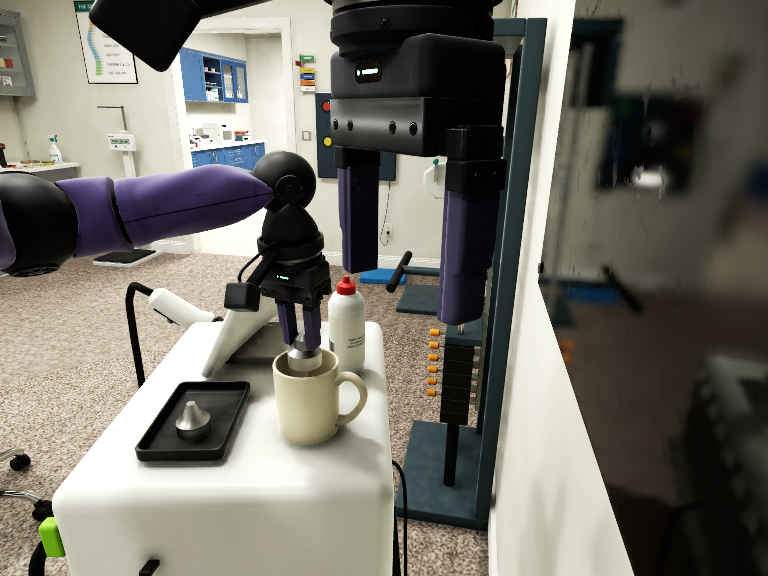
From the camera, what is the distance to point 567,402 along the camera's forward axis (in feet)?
2.276

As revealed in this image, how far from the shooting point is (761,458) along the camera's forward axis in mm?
198

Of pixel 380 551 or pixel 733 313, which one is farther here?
pixel 380 551

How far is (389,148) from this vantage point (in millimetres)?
183

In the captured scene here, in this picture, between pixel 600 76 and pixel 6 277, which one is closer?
pixel 600 76

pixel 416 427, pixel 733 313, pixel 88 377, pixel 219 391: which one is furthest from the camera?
pixel 88 377

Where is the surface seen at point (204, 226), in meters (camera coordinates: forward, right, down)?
(0.450, -0.170, -0.058)

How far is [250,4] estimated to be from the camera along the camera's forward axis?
0.160 meters

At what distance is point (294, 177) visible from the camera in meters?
0.450

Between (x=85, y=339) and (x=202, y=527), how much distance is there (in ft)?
10.112

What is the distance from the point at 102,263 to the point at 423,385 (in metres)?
3.498

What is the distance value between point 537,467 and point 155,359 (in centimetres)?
254.5

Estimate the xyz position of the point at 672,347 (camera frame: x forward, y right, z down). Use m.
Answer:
(0.291, 0.176, 0.036)

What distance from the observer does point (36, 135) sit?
4781 mm

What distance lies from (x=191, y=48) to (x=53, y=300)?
5.412 metres

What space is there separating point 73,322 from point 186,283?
0.944 meters

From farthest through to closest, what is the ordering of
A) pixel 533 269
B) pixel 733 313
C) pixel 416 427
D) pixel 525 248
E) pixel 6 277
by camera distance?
pixel 6 277
pixel 416 427
pixel 525 248
pixel 533 269
pixel 733 313

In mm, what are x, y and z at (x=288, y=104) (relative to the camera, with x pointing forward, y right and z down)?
(4189, -839, -1613)

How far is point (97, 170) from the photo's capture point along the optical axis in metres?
4.783

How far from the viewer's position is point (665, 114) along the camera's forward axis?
0.332 meters

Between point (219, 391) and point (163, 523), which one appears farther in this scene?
point (219, 391)

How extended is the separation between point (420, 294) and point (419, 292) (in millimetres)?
45

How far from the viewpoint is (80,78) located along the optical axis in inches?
176.76
